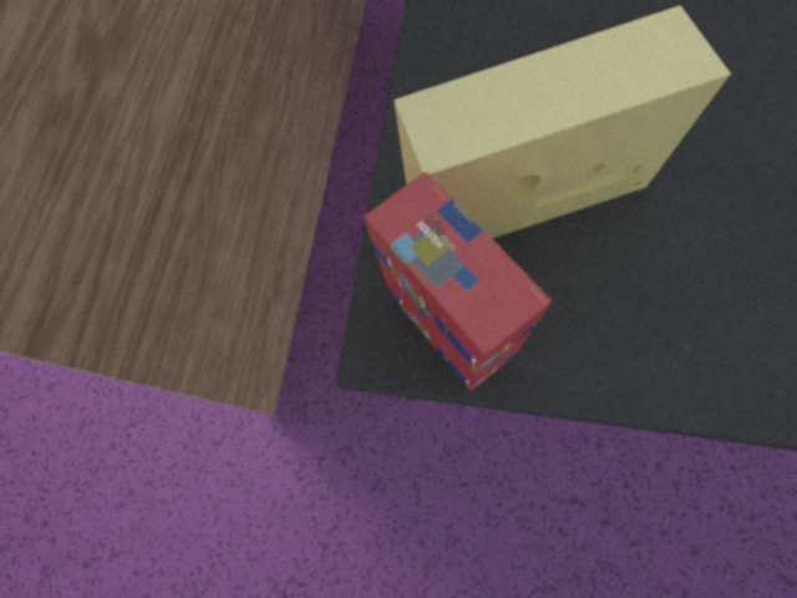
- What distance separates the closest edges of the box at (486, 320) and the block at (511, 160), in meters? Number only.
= 0.005
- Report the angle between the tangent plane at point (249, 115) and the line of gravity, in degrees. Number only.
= 0
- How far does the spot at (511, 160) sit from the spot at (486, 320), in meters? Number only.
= 0.131
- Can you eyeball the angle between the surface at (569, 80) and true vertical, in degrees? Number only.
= 90
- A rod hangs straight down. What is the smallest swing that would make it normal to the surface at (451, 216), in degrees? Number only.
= 0
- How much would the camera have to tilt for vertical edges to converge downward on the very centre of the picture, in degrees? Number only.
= 19
